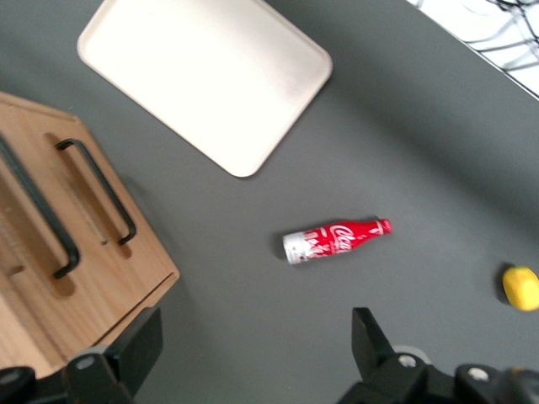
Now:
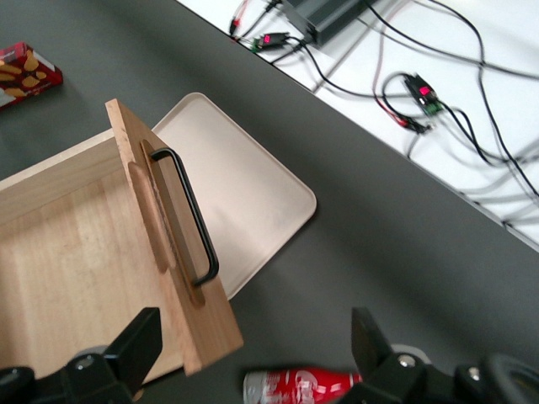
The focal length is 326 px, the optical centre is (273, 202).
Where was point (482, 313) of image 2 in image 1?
[481, 154]
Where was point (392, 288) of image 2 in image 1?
[406, 142]
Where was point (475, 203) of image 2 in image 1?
[479, 51]
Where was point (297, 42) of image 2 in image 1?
out of view
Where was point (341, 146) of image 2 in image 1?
out of view
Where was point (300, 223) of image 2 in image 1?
[314, 88]
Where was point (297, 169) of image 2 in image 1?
[305, 28]
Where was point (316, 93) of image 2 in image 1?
out of view
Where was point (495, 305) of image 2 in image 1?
[491, 146]
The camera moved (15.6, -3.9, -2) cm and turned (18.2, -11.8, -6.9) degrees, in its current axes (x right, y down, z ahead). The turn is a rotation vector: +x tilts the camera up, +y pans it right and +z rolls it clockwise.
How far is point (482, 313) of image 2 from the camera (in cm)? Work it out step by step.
Match in image 1: (481, 154)
Lens distortion: small
Corrected for the turn = (481, 154) rotated by (-18.2, 11.8, 6.9) degrees = (595, 295)
Shift in x = 595 − 482 = 113 px
Pixels from centre = 595 − 273 = 322 px
Depth = (focal length × move right − pixels from centre × move ahead) / shift = (326 × 15.6 − 322 × (-2)) / 113 = (5085.6 − (-644)) / 113 = 5729.6 / 113 = 50.7 cm
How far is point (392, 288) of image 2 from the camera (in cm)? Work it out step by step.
Match in image 1: (406, 142)
Lens distortion: small
Corrected for the turn = (406, 142) rotated by (-18.2, 11.8, 6.9) degrees = (494, 269)
Shift in x = 494 − 392 = 102 px
Pixels from centre = 494 − 273 = 221 px
Depth = (focal length × move right − pixels from centre × move ahead) / shift = (326 × 15.6 − 221 × (-2)) / 102 = (5085.6 − (-442)) / 102 = 5527.6 / 102 = 54.2 cm
